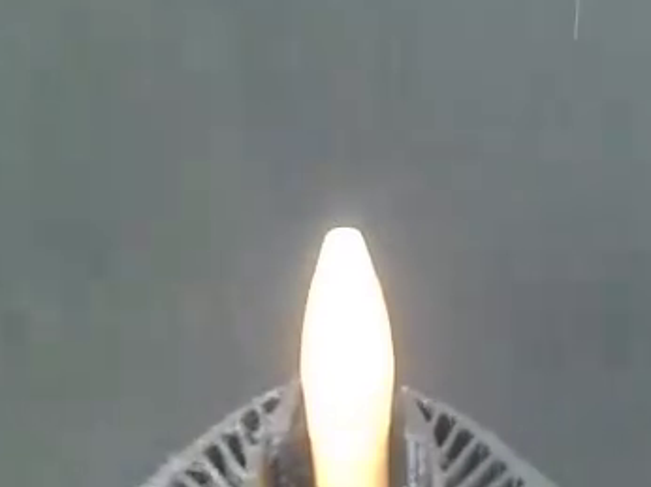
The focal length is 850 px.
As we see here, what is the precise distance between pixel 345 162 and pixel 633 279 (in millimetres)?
118

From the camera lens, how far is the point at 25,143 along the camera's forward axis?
0.322 m

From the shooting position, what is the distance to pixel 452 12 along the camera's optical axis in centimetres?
36.4

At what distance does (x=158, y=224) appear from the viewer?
1.018 ft

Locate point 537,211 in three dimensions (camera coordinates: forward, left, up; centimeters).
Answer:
(32.4, -8.1, 1.3)

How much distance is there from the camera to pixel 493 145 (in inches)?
13.21

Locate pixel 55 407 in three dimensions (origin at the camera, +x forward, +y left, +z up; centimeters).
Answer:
(27.9, 8.5, -5.2)

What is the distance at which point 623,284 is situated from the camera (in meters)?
0.312

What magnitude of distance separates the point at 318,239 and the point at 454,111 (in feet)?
0.263

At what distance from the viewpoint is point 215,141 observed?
0.327 m

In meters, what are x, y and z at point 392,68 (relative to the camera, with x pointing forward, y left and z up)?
(0.349, -0.027, 0.070)

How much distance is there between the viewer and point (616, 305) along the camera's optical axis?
1.010 ft

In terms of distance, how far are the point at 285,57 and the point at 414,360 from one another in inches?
5.29

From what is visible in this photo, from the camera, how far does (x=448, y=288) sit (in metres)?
0.306

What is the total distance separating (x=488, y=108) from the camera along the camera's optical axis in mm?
344

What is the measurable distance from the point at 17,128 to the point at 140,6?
7.0 cm

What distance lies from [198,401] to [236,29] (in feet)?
0.503

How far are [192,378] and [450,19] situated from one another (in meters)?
0.185
